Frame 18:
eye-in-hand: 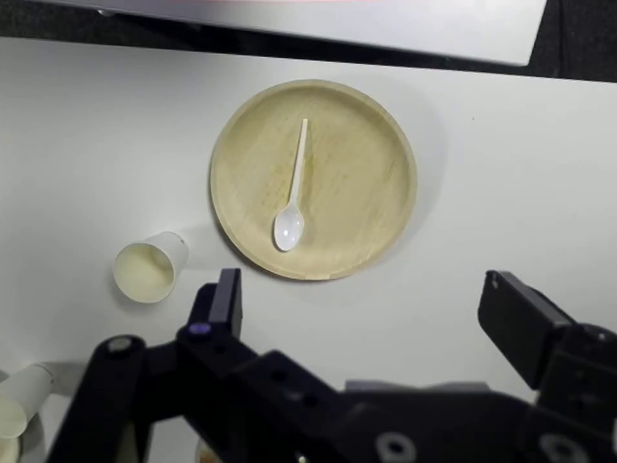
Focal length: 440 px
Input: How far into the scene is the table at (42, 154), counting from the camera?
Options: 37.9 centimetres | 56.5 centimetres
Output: 56.5 centimetres
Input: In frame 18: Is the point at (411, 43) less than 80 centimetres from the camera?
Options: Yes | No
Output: Yes
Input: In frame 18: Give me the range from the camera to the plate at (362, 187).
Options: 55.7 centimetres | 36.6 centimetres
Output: 55.7 centimetres
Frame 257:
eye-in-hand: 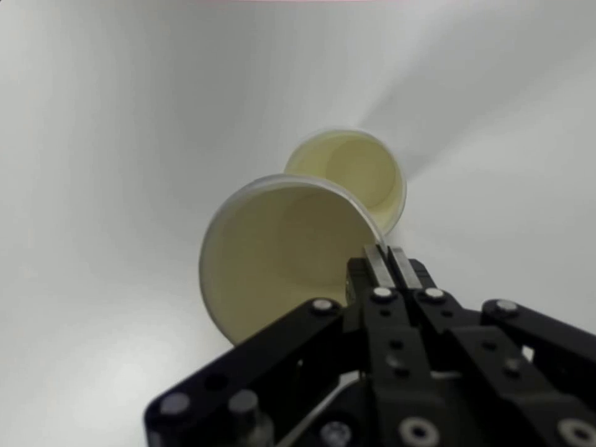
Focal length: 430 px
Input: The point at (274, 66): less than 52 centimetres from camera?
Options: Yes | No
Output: Yes
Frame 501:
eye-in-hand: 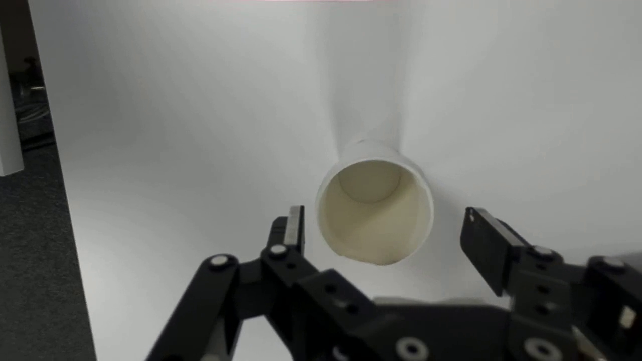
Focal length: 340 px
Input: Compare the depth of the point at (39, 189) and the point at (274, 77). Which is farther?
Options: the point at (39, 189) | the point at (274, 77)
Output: the point at (39, 189)
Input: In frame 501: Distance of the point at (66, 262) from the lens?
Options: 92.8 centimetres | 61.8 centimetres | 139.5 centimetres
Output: 139.5 centimetres
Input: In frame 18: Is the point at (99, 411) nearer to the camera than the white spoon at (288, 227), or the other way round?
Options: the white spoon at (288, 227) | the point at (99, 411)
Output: the point at (99, 411)
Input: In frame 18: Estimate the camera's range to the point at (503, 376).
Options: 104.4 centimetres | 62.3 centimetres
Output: 62.3 centimetres
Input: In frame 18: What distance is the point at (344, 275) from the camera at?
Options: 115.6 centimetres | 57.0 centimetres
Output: 57.0 centimetres
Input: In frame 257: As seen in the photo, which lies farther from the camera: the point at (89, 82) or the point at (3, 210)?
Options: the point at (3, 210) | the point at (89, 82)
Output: the point at (3, 210)
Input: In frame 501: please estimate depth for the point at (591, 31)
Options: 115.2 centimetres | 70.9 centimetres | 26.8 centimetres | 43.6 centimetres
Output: 26.8 centimetres
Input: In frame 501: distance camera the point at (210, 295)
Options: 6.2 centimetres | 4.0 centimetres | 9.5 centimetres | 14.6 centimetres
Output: 9.5 centimetres
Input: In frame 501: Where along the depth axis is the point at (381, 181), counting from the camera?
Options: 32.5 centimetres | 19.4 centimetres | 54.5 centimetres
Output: 32.5 centimetres
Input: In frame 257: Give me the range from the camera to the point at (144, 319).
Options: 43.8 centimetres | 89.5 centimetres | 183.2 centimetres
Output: 43.8 centimetres
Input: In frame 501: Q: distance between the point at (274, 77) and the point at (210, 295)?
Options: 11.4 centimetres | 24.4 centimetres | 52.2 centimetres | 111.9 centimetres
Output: 24.4 centimetres
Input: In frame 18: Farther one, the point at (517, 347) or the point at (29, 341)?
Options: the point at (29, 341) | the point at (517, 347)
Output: the point at (29, 341)
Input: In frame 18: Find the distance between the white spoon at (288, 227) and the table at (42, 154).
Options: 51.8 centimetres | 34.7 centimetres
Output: 34.7 centimetres
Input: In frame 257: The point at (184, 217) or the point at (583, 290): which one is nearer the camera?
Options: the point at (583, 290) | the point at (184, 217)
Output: the point at (583, 290)
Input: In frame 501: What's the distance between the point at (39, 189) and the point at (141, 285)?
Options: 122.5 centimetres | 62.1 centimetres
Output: 122.5 centimetres
